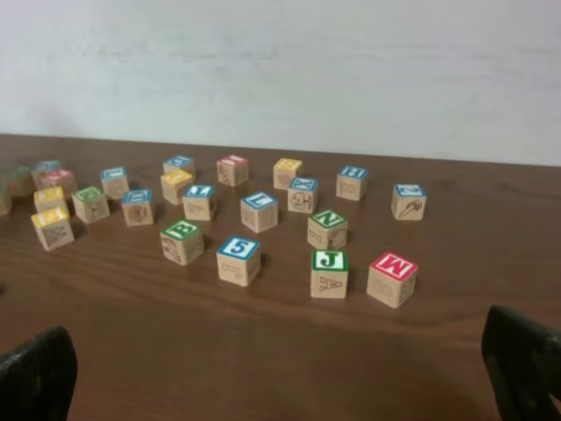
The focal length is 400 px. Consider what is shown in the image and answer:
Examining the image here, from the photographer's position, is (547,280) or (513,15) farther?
(513,15)

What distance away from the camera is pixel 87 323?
32.7 centimetres

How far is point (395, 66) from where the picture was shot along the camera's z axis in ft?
1.772

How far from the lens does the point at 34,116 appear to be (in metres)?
0.693

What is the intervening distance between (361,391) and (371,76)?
16.49 inches

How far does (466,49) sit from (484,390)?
1.359 feet

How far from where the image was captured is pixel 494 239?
0.422m

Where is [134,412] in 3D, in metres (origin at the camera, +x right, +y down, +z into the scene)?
(-0.096, 0.133, 0.261)

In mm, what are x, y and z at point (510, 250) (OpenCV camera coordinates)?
(227, 39, 405)

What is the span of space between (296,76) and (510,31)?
0.271 metres

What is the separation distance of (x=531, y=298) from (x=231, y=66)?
467 millimetres

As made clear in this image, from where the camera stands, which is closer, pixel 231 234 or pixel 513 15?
pixel 231 234

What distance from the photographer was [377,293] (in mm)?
346

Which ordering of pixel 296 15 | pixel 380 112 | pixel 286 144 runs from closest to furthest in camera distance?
1. pixel 296 15
2. pixel 380 112
3. pixel 286 144

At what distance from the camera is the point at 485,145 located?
22.41 inches

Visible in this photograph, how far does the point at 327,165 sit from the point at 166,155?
0.247 m

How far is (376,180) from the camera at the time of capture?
0.539 metres

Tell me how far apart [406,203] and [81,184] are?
0.422 metres

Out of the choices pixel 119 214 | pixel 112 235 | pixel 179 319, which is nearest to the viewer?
pixel 179 319

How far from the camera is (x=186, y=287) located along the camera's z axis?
364mm

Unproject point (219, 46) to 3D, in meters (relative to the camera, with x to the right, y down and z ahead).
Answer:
(-0.089, -0.235, 0.572)

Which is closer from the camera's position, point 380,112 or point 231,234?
point 231,234

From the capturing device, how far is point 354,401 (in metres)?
0.268
